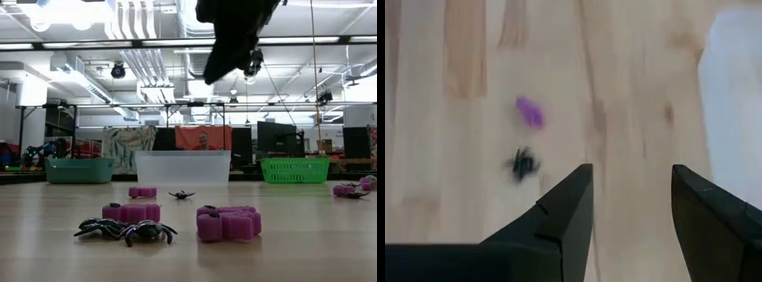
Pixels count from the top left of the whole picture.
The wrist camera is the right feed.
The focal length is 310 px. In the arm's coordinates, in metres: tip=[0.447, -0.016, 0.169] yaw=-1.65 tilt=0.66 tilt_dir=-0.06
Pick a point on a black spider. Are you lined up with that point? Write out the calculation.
Black spider: pixel (524, 162)
Where the gripper would land, going straight down: (622, 208)
Offset right in the image: about -0.088 m
Offset up in the image: about 0.040 m
Image right, in the arm's axes = (cos(yaw), sin(yaw)) = (cos(-1.65), sin(-1.65)) = (-0.079, -0.997)
Image up, in the arm's axes = (-sin(yaw), cos(yaw)) = (0.997, -0.079)
Move = offset right * image right + offset up * image up = -0.088 * (-0.079, -0.997) + 0.040 * (0.997, -0.079) = (0.047, 0.085) m
Target = tip + move = (0.447, -0.016) + (0.047, 0.085) = (0.494, 0.069) m
Length of the move = sqrt(0.047^2 + 0.085^2) = 0.097 m
Lined up (within 0.02 m)? 0.097 >= 0.02, so no
